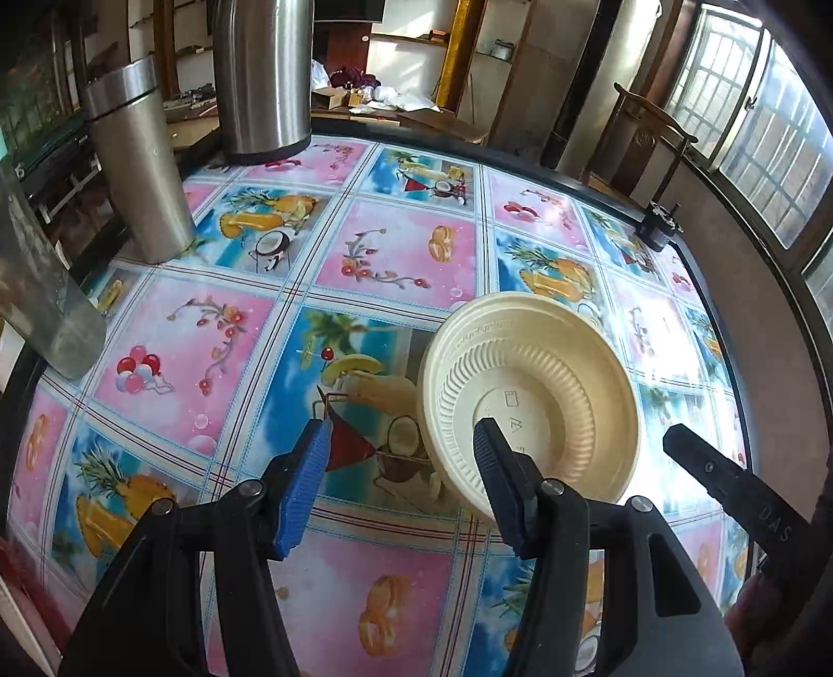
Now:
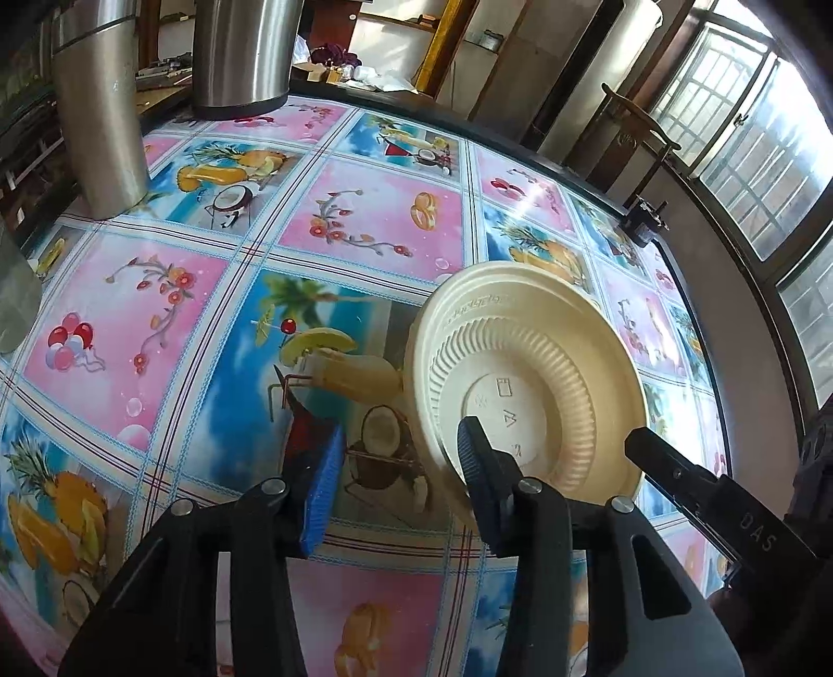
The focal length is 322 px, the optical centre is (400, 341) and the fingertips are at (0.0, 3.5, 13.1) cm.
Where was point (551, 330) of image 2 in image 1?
[553, 348]
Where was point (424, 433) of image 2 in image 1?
[431, 438]
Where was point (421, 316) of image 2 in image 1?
[433, 343]
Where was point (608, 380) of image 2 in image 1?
[605, 389]
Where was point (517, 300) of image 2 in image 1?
[520, 324]
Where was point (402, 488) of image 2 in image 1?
[420, 481]
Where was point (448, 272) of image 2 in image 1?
[462, 299]
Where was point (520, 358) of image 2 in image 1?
[526, 372]
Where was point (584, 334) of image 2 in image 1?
[585, 350]
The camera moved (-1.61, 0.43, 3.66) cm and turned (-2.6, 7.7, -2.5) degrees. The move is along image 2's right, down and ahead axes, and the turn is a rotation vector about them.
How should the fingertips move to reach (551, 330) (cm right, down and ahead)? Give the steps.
Same point in image 1: (553, 348)
Lens distortion: small
Corrected for the turn = (553, 348) rotated by (2.6, -7.7, 2.5) degrees = (503, 339)
Disparity in x = 503 - 551 = -48 px
Pixels from centre = 503 - 400 = 103 px
Depth = (focal length * move right - pixels from centre * move ahead) / disparity = (322 * (-1.61) - 103 * 3.66) / (-48) = (-518.42 - 376.98) / (-48) = -895.4 / (-48) = 18.7 cm
Right of the camera: about 9.6 cm
Down from the camera: about -0.7 cm
Offset = (right, down, depth) - fingertips = (9.6, -0.7, 18.7) - (0.0, 3.5, 13.1) = (9.6, -4.2, 5.6) cm
If I closed now, would that point be between the fingertips? no
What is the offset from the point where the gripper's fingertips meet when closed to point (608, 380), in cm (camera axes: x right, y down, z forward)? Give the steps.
Same point in image 1: (605, 389)
Lens distortion: significant, but it mostly cancels in the depth
Corrected for the turn = (605, 389) rotated by (2.6, -7.7, 2.5) degrees = (546, 379)
Disparity in x = 546 - 608 = -62 px
Pixels from centre = 546 - 400 = 146 px
Depth = (focal length * move right - pixels from centre * move ahead) / disparity = (322 * (-1.61) - 146 * 3.66) / (-62) = (-518.42 - 534.36) / (-62) = -1052.78 / (-62) = 17.0 cm
Right of the camera: about 13.1 cm
Down from the camera: about 2.5 cm
Offset = (right, down, depth) - fingertips = (13.1, 2.5, 17.0) - (0.0, 3.5, 13.1) = (13.1, -1.0, 3.9) cm
If I closed now, would that point be between the fingertips? no
